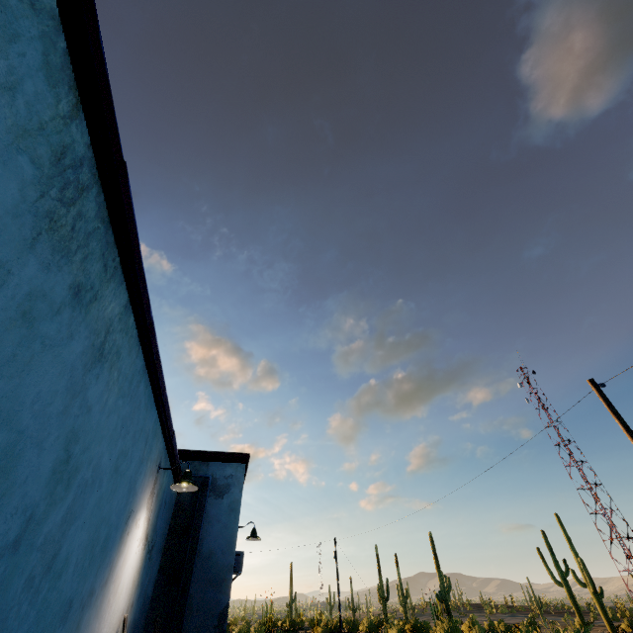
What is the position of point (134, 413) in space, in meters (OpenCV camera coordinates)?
(-2.24, 1.19, 3.88)

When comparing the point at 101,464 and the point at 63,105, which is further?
the point at 101,464

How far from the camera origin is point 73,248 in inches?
85.6

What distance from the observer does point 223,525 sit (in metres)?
7.71

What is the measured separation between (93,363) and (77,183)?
1437mm

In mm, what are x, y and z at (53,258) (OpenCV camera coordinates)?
(-1646, -363, 1983)

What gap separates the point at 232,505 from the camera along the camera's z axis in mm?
8039

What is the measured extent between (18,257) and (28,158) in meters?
0.52

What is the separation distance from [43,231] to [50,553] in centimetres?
244

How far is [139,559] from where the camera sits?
5172 millimetres

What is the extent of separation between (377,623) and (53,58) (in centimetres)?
8657

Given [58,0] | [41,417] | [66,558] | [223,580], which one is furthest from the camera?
[223,580]

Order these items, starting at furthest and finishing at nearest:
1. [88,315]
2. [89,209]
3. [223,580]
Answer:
[223,580] → [88,315] → [89,209]

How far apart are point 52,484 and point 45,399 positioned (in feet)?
2.41

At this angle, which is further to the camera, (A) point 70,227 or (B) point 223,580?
(B) point 223,580

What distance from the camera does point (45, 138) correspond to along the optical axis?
5.81 ft

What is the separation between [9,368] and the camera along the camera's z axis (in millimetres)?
1742

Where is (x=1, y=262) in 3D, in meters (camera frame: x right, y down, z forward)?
(-1.58, -0.27, 1.59)

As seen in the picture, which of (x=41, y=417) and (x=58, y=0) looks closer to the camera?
(x=58, y=0)

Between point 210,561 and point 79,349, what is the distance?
7.17m

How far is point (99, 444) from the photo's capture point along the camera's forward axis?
3.03 meters

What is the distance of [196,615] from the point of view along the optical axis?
6.56 m

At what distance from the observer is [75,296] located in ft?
7.47
